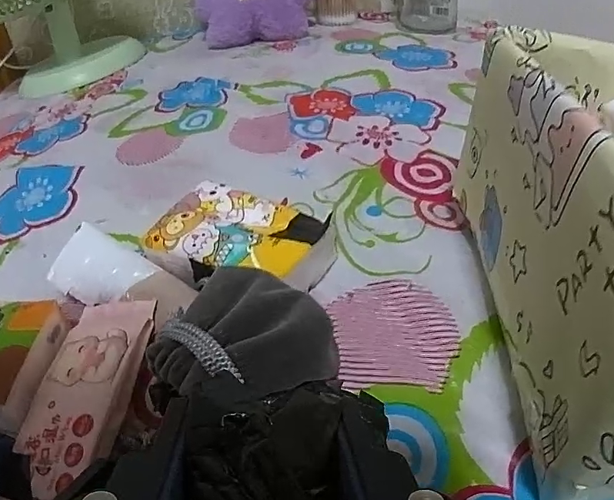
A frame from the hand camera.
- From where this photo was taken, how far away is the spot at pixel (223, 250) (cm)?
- about 18.6 centimetres
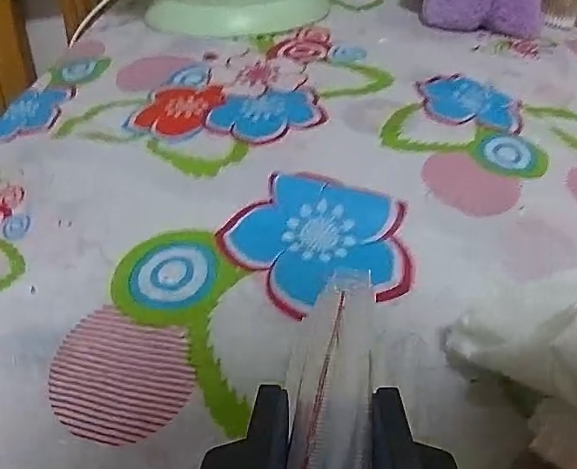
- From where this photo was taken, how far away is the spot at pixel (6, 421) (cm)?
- about 16.4 centimetres
